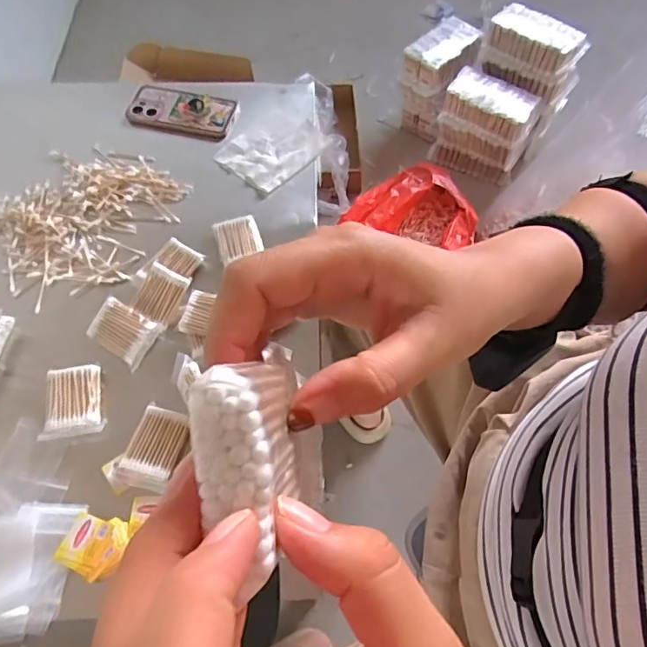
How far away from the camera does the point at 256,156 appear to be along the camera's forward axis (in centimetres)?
81.5

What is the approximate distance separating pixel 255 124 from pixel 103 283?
0.342 metres

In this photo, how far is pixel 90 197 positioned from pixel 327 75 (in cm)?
111.7

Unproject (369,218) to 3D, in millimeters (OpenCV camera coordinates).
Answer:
(111, -241, 1190)

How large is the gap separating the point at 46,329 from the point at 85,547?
284 millimetres

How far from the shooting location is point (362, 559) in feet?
0.445

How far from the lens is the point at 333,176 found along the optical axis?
48.36 inches

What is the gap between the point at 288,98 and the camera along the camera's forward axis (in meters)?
0.871

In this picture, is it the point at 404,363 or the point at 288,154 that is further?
the point at 288,154

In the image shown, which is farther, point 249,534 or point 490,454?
point 490,454

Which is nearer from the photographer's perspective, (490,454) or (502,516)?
(502,516)

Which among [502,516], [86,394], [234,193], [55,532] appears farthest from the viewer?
[234,193]

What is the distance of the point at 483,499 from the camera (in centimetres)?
42.5

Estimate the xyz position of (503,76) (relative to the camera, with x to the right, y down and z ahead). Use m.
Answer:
(0.429, -0.585, 1.187)

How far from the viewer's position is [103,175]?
0.777 m

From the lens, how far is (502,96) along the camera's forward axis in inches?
46.09

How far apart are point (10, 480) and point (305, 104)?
657mm

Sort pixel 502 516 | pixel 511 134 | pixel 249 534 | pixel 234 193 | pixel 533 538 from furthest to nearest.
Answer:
1. pixel 511 134
2. pixel 234 193
3. pixel 502 516
4. pixel 533 538
5. pixel 249 534

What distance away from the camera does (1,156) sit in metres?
0.920

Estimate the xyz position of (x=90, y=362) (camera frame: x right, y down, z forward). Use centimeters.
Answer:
(-28.3, 4.8, 69.2)

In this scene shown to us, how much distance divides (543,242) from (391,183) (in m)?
0.972

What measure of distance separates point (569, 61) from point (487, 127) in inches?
8.43

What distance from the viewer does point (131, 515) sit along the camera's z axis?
0.597 meters
